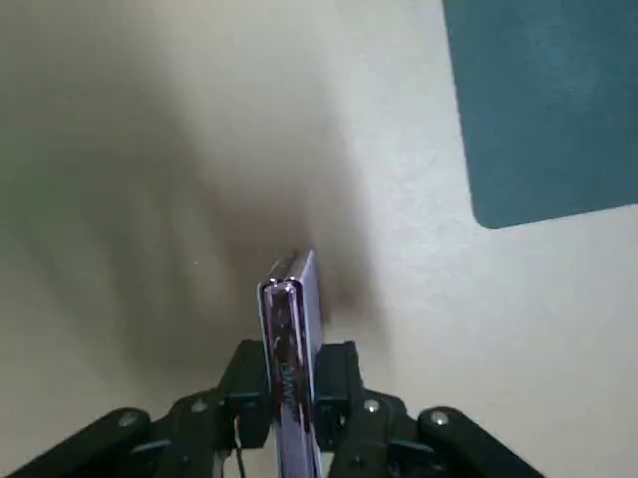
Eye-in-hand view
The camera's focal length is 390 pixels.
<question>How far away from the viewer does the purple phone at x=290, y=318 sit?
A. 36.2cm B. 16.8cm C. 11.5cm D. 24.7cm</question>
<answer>C</answer>
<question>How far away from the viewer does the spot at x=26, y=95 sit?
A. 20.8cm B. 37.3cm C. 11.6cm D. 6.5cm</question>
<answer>A</answer>
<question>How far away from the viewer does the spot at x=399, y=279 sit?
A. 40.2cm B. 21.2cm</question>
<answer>B</answer>
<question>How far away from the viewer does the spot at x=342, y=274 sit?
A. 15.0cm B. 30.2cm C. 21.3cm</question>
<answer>C</answer>
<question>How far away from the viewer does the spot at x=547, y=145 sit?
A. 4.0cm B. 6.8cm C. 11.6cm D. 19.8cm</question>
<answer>D</answer>
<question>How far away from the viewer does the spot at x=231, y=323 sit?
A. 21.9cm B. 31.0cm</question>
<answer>A</answer>
